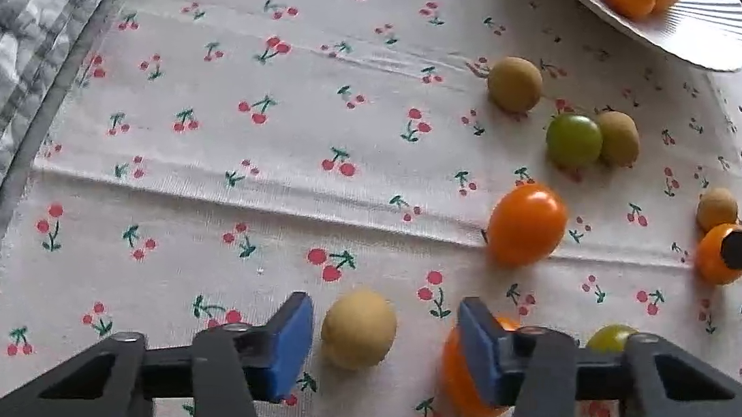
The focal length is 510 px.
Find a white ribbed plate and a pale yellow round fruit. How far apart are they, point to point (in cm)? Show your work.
White ribbed plate: at (706, 43), depth ~ 28.7 cm
Pale yellow round fruit: at (359, 329), depth ~ 16.1 cm
Difference across the image ~ 27.1 cm
Depth difference = 28.7 - 16.1 = 12.6 cm
Distance = sqrt(difference across the image**2 + depth difference**2) = sqrt(27.1**2 + 12.6**2) = 29.9 cm
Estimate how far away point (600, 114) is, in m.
0.243
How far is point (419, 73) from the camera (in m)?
0.244
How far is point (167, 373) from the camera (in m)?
0.084
